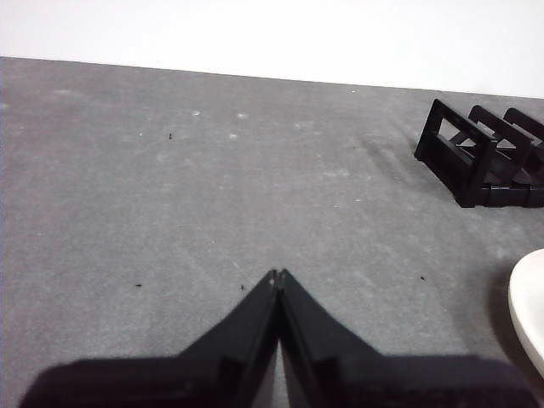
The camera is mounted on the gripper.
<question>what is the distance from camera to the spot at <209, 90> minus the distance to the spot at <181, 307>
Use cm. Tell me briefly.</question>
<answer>36.0 cm.</answer>
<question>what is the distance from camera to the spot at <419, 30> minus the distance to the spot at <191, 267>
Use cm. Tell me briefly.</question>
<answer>42.1 cm.</answer>
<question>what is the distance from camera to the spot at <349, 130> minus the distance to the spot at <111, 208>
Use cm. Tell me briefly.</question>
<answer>21.5 cm.</answer>
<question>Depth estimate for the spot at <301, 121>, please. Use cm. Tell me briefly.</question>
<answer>Close to 56.2 cm.</answer>
